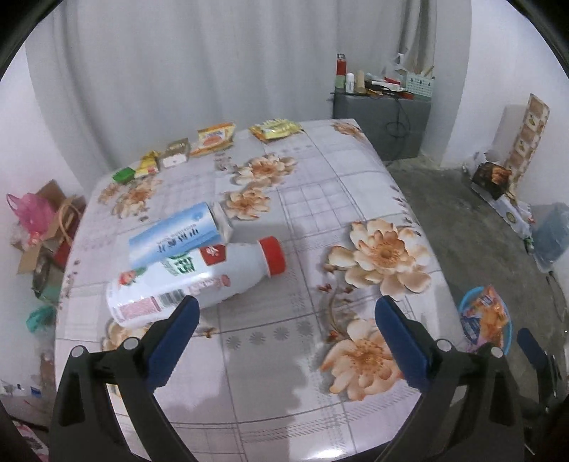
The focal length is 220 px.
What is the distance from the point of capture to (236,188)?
1.124ft

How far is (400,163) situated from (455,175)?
0.412m

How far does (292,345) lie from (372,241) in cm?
15.4

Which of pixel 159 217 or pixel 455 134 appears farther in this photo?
pixel 455 134

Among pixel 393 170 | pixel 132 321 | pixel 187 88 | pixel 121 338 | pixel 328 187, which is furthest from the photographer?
pixel 393 170

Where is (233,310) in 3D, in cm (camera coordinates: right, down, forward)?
(-5.4, 7.7, 22.1)

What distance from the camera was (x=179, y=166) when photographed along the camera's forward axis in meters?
0.413

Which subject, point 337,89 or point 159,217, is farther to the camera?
point 337,89

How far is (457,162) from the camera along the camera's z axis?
105.8cm

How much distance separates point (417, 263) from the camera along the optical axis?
8.95 inches

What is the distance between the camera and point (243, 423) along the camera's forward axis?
0.482 feet

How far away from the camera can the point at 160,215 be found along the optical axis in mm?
324

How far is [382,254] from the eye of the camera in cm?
24.2

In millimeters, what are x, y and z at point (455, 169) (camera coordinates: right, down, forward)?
(1146, -464, 1075)

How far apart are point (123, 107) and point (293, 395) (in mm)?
1216

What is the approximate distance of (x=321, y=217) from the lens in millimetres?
287

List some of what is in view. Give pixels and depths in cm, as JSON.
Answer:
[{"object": "yellow packet", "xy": [274, 128], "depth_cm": 40.9}, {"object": "table", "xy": [284, 220], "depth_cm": 29.0}, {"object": "orange packet", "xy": [214, 138], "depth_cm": 42.9}, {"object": "white bottle", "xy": [199, 280], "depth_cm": 18.5}, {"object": "light blue carton", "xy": [177, 236], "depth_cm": 25.0}, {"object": "pale box", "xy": [174, 153], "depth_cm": 40.4}]

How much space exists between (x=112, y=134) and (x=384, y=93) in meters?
1.396
